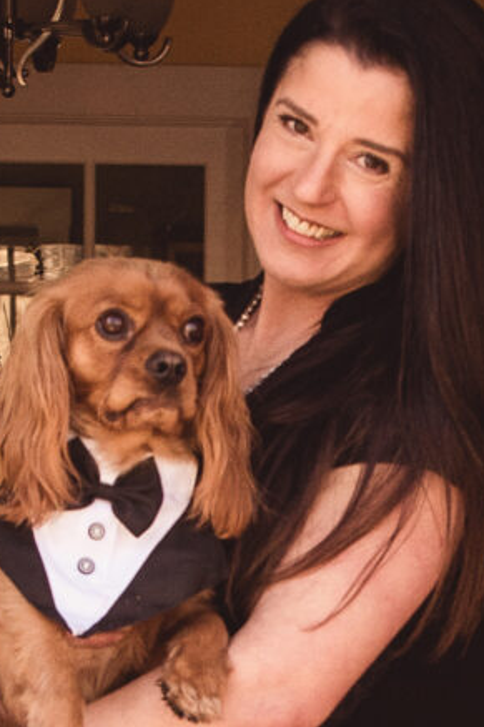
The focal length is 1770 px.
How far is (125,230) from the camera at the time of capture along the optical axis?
18.7 ft

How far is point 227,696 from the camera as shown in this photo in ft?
4.25

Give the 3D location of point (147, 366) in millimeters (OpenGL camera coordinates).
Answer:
(-77, -3, -1442)

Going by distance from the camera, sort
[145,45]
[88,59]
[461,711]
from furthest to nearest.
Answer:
[88,59] > [145,45] > [461,711]

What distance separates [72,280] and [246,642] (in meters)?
0.37

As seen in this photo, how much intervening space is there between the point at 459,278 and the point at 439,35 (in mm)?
192

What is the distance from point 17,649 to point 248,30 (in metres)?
4.41

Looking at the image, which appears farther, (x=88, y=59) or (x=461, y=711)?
(x=88, y=59)

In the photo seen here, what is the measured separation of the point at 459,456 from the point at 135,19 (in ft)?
10.7

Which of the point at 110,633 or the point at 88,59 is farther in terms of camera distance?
the point at 88,59

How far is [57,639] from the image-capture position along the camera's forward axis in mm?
1439

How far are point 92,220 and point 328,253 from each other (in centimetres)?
428

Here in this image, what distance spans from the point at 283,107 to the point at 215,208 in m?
4.21

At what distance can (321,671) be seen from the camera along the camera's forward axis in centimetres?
130

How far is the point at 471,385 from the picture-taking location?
1.36m

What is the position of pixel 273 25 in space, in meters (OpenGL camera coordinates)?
(0.10, 1.06, -5.65)

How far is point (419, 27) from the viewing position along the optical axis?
1.40 meters

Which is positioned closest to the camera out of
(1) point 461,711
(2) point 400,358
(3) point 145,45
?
(2) point 400,358

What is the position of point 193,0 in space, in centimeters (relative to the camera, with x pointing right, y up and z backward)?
(-15, 113, -567)

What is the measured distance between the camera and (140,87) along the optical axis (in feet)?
18.5

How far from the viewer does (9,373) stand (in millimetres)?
1457

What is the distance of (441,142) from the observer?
1377mm

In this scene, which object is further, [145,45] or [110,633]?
[145,45]
